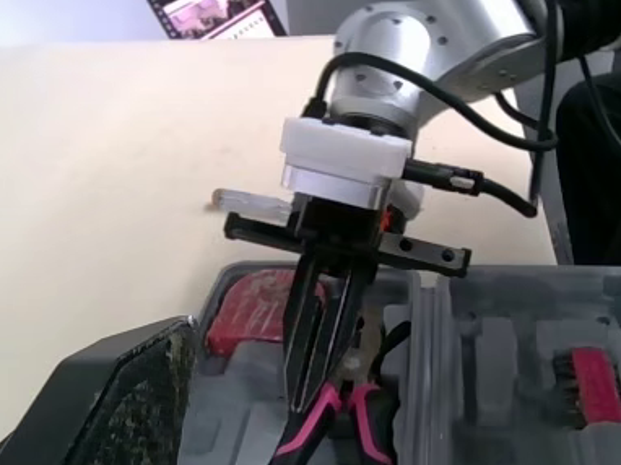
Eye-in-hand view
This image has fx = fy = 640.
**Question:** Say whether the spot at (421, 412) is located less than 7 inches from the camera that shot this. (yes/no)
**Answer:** no

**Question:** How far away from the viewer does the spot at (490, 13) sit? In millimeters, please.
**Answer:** Roughly 302 millimeters.

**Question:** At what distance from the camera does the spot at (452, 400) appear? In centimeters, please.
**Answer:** I'd say 29.1 centimeters.

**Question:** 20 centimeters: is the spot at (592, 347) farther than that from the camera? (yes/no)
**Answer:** yes

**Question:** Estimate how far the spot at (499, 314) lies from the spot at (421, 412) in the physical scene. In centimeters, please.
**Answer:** I'd say 8.0 centimeters.

